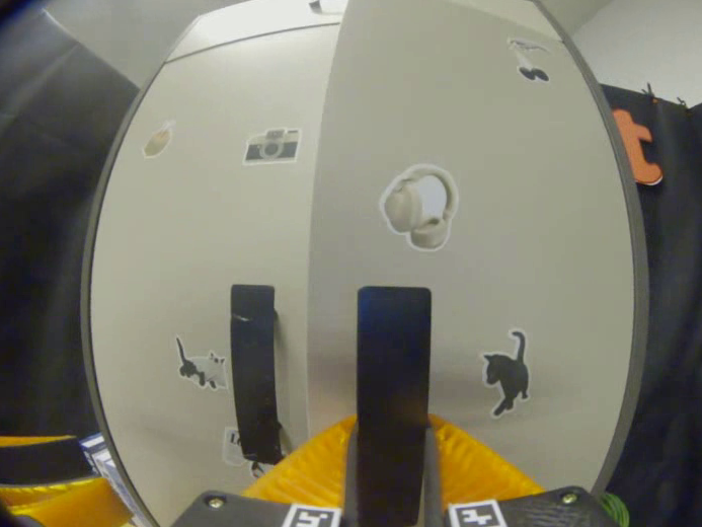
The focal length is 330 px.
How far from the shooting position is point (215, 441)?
0.244 meters

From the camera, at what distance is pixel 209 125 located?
0.914 feet

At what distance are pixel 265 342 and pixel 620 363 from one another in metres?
0.278

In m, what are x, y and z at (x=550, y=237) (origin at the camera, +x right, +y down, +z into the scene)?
(0.140, -0.023, 0.198)

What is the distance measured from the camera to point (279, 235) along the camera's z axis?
25.6cm

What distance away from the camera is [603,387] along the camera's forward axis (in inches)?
7.09

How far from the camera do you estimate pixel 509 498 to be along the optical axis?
0.211ft

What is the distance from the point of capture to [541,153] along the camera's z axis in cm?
20.7

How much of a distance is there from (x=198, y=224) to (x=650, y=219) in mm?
958

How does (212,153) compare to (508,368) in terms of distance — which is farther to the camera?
(212,153)

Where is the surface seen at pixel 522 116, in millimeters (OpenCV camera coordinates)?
(133, -139, 212)

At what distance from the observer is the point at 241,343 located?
8.46 inches

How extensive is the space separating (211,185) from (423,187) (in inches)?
7.36

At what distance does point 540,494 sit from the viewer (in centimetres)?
5.7

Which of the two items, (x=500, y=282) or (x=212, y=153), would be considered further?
(x=212, y=153)

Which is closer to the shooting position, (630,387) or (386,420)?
(386,420)

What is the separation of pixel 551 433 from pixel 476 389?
3.31 inches

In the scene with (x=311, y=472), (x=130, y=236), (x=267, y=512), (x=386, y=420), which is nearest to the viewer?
(x=267, y=512)

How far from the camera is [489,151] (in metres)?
0.207

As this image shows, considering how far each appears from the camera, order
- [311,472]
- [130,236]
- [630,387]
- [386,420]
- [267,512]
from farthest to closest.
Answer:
1. [130,236]
2. [630,387]
3. [386,420]
4. [311,472]
5. [267,512]

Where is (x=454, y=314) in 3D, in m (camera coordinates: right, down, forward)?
(0.064, 0.036, 0.191)

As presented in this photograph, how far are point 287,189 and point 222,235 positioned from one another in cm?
7.0

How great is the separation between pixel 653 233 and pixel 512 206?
755 mm
